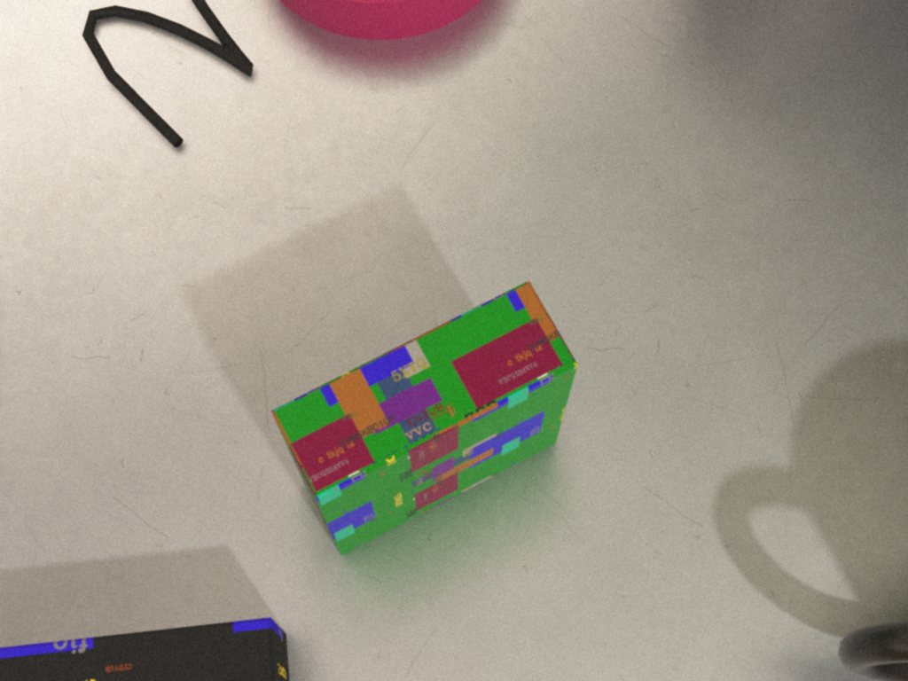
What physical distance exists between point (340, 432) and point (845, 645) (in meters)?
0.142

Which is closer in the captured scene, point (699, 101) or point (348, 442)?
point (348, 442)

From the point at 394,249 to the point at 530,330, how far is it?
11.0 cm

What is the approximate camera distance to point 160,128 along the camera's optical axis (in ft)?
1.601

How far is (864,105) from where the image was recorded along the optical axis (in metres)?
0.495

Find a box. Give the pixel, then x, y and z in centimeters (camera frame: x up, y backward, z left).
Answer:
(430, 417), at (-1.9, -37.3, 0.6)

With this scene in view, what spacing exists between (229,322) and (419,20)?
4.66 inches

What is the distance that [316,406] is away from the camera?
1.226 feet

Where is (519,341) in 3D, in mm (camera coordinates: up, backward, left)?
(0, -379, -17)

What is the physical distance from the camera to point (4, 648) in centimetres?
40.2

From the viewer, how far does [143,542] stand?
0.451 meters

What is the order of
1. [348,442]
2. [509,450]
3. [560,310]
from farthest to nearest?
[560,310], [509,450], [348,442]

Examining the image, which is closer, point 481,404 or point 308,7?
point 481,404

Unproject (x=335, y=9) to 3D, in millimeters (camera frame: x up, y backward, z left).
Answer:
(108, -487, 39)

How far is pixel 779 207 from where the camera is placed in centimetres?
48.4

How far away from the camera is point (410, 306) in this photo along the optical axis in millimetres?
474

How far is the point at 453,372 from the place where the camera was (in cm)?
37.6

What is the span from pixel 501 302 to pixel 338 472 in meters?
0.060
